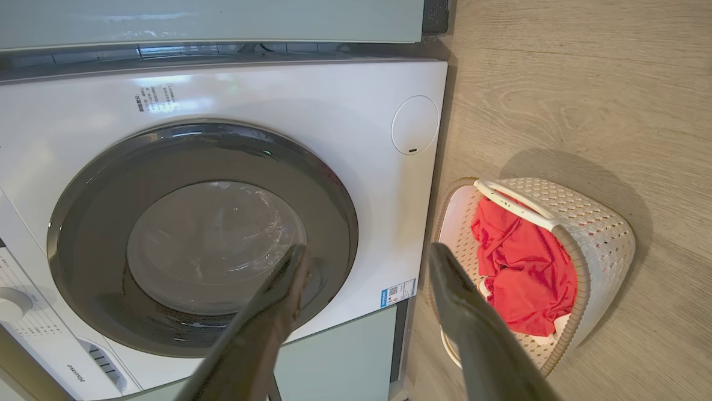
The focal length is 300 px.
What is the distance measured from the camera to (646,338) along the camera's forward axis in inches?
13.57

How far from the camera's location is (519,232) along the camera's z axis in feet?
1.38

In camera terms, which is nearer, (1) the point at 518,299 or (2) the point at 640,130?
(2) the point at 640,130

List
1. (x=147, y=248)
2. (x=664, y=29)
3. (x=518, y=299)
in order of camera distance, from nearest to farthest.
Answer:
(x=664, y=29) < (x=518, y=299) < (x=147, y=248)

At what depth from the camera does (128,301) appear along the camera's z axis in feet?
1.68

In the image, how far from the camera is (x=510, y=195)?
1.119 feet

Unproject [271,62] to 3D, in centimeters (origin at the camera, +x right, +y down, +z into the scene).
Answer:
(-13.0, -21.2, 45.9)

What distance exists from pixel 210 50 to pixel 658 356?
2.365 feet

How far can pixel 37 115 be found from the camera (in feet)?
1.23

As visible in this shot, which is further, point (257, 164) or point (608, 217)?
point (257, 164)

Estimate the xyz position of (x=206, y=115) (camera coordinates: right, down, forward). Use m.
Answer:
(-0.222, -0.125, 0.444)

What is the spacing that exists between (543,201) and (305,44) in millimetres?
416

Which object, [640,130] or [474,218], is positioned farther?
[474,218]

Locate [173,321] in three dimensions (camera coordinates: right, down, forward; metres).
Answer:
(-0.351, 0.233, 0.570)

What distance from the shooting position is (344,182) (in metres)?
0.58

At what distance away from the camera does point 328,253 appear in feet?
2.00

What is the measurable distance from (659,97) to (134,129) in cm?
65.2

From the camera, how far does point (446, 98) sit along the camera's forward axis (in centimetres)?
62.3

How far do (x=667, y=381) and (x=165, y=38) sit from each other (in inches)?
30.41

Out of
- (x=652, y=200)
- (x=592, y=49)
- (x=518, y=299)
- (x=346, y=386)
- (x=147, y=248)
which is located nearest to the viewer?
(x=652, y=200)

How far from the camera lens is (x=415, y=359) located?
100.8cm

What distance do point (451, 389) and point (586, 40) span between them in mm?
875

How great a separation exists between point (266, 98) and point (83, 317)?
46.0 centimetres
